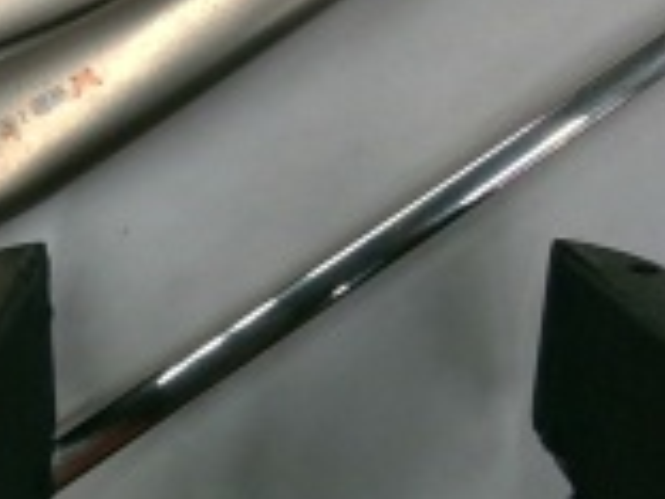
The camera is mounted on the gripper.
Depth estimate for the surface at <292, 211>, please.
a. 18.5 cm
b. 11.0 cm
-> b
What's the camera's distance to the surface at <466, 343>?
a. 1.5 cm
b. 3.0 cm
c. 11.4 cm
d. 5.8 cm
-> c
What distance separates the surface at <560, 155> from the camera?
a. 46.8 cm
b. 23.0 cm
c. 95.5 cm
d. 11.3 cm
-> d
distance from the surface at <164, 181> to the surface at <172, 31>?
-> 1.7 cm.
